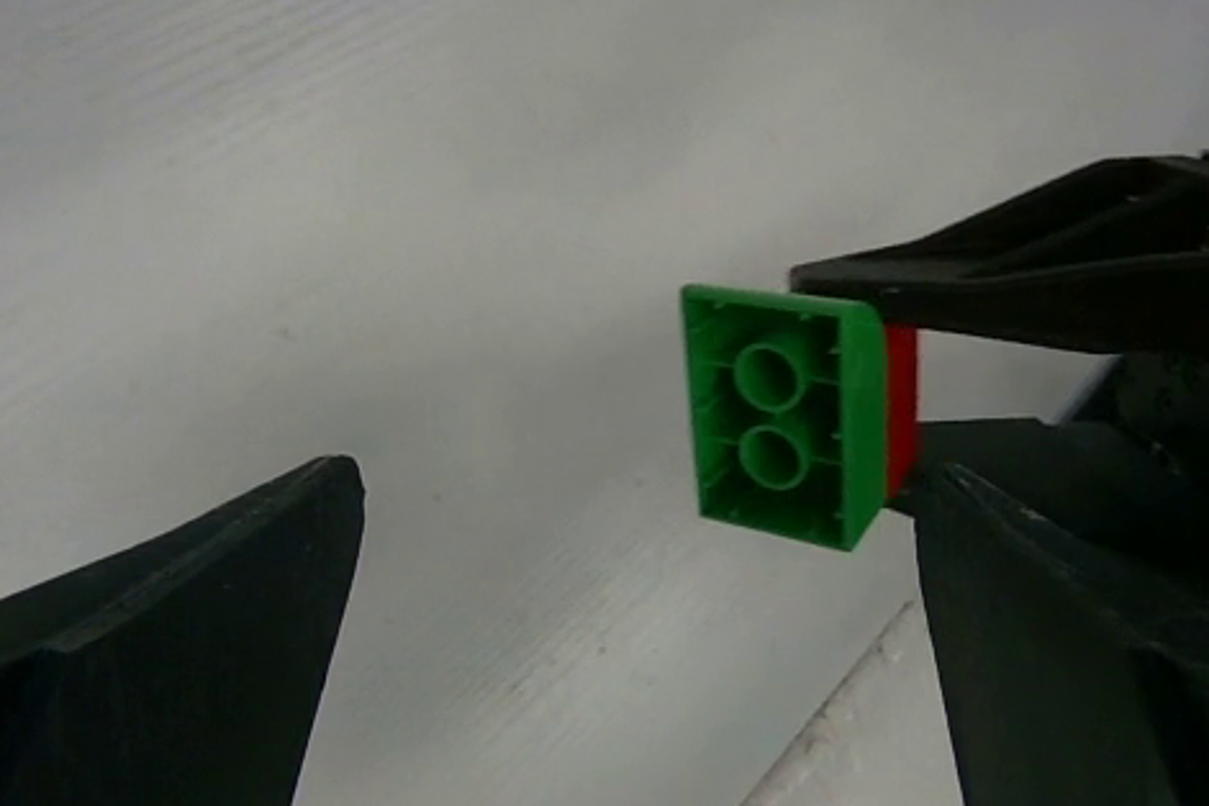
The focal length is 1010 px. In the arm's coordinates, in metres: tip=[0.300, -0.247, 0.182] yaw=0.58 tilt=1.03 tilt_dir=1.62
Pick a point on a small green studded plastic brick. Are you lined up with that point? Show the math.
Small green studded plastic brick: at (789, 368)
Where the gripper would land if it went straight down: (269, 407)
Offset right in the image ≈ 0.039 m
Offset up in the image ≈ 0.016 m
Image right, in the arm's axes = (cos(yaw), sin(yaw)) = (cos(0.58), sin(0.58)) = (0.836, 0.548)
Image up, in the arm's axes = (-sin(yaw), cos(yaw)) = (-0.548, 0.836)
Move = offset right · image right + offset up · image up = 0.039 · (0.836, 0.548) + 0.016 · (-0.548, 0.836) = (0.024, 0.035) m
New position = tip + move = (0.300, -0.247) + (0.024, 0.035) = (0.324, -0.212) m
Length of the move = √(0.024² + 0.035²) = 0.042 m
Lined up (within 0.02 m)? 0.042 ≥ 0.02, so no
